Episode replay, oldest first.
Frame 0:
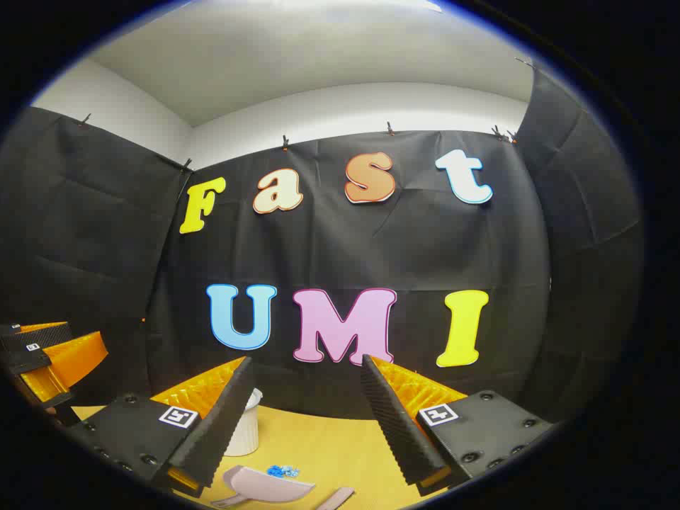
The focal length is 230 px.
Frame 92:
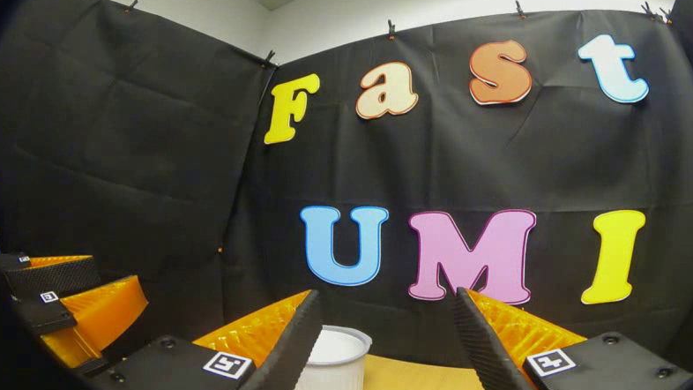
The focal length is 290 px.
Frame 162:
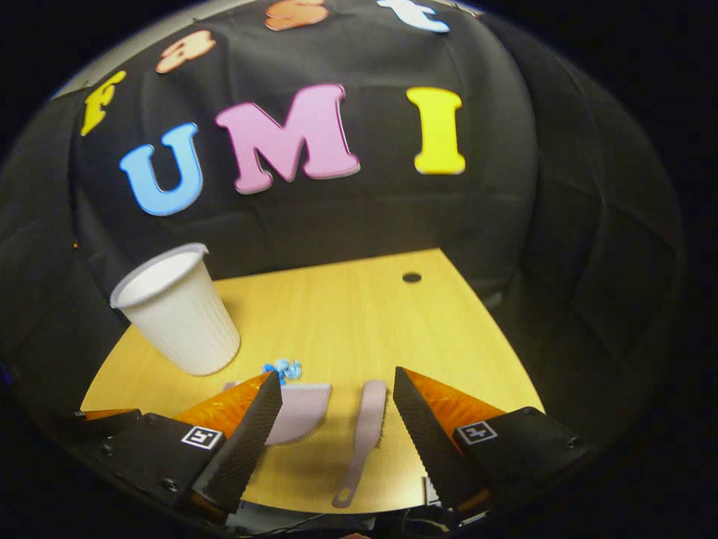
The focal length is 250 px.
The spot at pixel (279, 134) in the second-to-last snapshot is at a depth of 119.1 cm.
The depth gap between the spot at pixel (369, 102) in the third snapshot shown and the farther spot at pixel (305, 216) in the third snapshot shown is 16.7 cm.
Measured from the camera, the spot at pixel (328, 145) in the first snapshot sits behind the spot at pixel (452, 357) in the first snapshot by 29.8 cm.
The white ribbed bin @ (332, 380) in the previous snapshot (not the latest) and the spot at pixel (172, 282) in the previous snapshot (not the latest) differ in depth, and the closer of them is the white ribbed bin @ (332, 380) in the previous snapshot (not the latest).
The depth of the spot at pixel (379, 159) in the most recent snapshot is 57.2 cm.
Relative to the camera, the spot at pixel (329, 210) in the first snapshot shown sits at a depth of 85.8 cm.
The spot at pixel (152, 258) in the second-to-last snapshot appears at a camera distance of 93.3 cm.
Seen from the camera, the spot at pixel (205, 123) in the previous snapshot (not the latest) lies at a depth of 111.2 cm.
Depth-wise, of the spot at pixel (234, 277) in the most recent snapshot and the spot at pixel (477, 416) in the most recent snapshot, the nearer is the spot at pixel (477, 416) in the most recent snapshot.
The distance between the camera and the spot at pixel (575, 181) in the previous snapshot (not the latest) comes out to 57.8 cm.
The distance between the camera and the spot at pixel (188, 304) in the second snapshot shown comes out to 98.7 cm.
